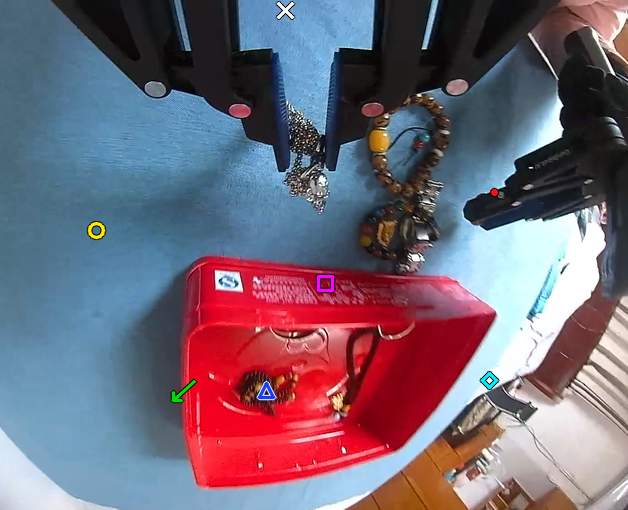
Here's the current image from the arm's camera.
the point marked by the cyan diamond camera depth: 146 centimeters
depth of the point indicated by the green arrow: 21 centimeters
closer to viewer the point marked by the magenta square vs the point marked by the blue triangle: The point marked by the magenta square
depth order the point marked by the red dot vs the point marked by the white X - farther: The point marked by the red dot
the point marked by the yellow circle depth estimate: 13 centimeters
